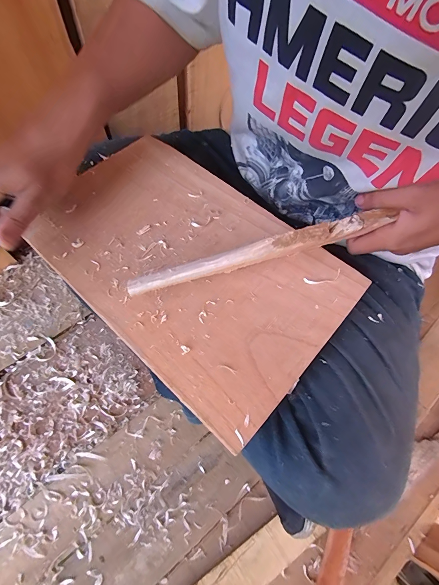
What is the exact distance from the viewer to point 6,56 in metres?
0.341

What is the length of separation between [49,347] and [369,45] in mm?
529

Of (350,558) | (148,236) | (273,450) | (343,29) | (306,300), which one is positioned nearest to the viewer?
(343,29)

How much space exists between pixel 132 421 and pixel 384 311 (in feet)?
1.201

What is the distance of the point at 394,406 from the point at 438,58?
25.3cm

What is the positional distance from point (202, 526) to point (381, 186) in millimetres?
453

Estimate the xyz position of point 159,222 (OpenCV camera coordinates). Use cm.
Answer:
(-6.5, -7.6, 33.6)

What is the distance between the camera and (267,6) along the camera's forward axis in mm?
227

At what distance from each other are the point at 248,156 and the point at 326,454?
0.335 metres

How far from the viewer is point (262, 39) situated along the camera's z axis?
24.7 cm

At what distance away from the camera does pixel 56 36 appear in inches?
14.00

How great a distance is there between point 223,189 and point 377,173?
16.0 centimetres

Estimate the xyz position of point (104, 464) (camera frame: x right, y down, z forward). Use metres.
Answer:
(-0.158, 0.237, 0.428)

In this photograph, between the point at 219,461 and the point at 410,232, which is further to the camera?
the point at 219,461

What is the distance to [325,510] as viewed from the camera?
0.243 metres

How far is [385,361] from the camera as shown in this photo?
0.969 ft

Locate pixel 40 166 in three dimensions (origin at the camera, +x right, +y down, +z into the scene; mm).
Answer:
(-154, -109, 267)

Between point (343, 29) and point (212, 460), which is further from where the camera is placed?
point (212, 460)

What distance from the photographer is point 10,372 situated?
474mm

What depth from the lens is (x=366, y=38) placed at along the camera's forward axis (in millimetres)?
196

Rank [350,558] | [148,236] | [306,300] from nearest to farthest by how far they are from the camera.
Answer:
[306,300]
[148,236]
[350,558]

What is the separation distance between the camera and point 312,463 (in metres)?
0.242

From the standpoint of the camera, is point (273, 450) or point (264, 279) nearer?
point (273, 450)
